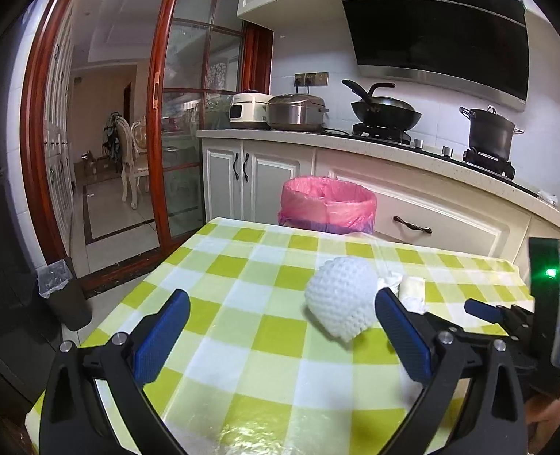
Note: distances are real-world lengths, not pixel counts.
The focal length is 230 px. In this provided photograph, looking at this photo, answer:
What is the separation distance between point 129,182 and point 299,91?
2.228 metres

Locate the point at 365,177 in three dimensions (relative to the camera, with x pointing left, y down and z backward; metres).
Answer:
(-0.262, -0.152, -0.644)

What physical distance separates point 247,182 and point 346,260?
2.743 ft

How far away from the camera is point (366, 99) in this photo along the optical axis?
2.071ft

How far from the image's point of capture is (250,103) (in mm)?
1132

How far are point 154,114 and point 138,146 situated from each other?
93.80 inches

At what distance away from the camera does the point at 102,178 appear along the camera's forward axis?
11.647 ft

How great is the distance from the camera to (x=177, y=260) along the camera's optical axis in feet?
1.188

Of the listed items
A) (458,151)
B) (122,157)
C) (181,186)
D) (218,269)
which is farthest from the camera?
(122,157)

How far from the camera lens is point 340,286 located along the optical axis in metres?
0.221

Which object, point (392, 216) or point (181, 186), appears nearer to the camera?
point (392, 216)

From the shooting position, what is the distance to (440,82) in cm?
68.9

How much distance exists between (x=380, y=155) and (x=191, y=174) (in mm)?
1205

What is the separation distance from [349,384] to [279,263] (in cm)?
23.0

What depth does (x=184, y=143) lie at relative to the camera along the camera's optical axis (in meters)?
1.267

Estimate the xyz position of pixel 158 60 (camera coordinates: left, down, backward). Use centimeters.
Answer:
(67.8, -92.7, -85.1)

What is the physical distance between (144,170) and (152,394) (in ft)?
8.215

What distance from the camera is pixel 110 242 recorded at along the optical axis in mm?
1485

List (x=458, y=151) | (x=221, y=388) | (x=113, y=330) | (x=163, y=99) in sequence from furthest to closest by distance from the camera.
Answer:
1. (x=163, y=99)
2. (x=458, y=151)
3. (x=113, y=330)
4. (x=221, y=388)

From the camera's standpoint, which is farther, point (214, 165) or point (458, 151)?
point (214, 165)

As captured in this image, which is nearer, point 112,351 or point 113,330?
point 112,351

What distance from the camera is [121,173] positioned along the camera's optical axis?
211.6cm

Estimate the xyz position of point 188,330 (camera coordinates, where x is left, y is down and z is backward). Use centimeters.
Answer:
(10.9, 12.2, -23.3)
